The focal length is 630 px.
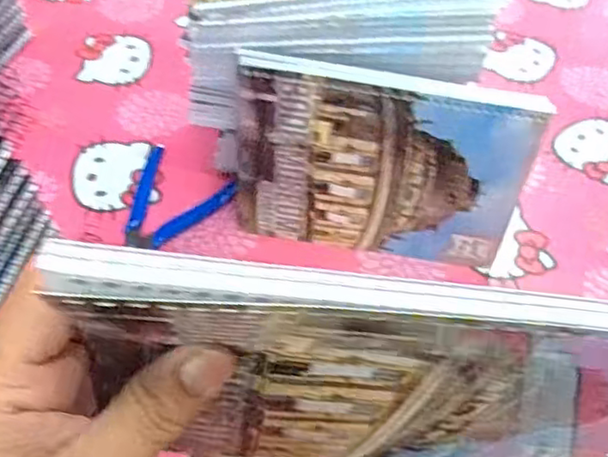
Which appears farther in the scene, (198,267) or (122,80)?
(122,80)

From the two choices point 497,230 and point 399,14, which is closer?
point 399,14

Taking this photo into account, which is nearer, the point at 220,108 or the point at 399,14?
the point at 399,14

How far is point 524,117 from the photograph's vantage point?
38.7 centimetres

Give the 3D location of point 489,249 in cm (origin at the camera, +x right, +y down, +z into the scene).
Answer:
(13.7, 1.6, 46.8)

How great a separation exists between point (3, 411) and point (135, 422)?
33 millimetres

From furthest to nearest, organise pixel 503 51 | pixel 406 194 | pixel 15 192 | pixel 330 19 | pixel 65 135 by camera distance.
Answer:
pixel 503 51 → pixel 65 135 → pixel 406 194 → pixel 330 19 → pixel 15 192

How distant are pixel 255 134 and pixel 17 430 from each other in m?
0.30

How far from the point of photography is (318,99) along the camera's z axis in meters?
0.41

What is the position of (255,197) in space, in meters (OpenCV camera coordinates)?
(-0.037, -0.024, 0.476)

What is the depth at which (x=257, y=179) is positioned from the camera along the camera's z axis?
1.528ft

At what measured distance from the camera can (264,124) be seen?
42.9 centimetres

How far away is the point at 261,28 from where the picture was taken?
400 mm

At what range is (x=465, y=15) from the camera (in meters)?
0.41

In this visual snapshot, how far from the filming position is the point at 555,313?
0.14 meters

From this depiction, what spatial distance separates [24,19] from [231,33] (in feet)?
1.19

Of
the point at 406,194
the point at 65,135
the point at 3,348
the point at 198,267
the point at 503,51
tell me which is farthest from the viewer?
the point at 503,51

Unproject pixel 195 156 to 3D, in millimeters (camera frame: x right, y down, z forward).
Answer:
(-97, -64, 564)

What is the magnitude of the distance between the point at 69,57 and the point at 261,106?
0.31m

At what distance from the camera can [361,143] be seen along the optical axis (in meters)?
0.43

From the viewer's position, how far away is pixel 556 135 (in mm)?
582

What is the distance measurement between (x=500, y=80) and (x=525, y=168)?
253mm
